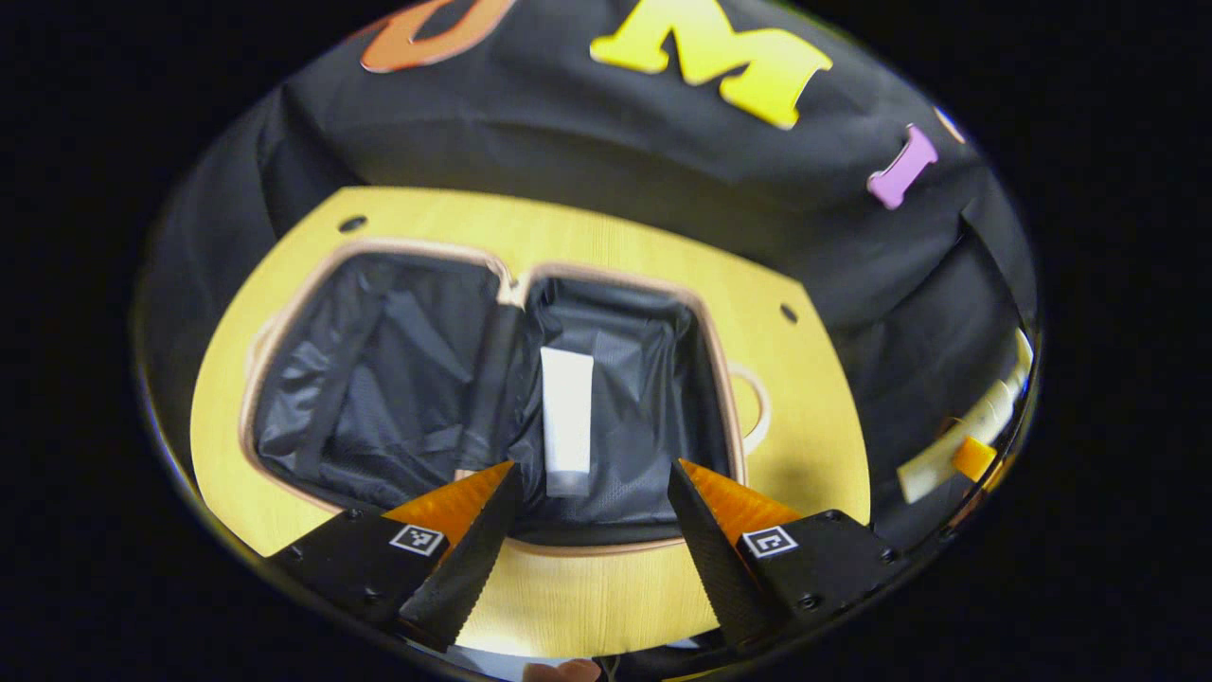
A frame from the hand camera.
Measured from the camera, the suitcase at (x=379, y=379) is 198 millimetres away.
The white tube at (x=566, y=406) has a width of 44 millimetres.
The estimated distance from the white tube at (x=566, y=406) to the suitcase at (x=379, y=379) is 173 millimetres.
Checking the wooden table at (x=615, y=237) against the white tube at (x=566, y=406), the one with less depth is the white tube.
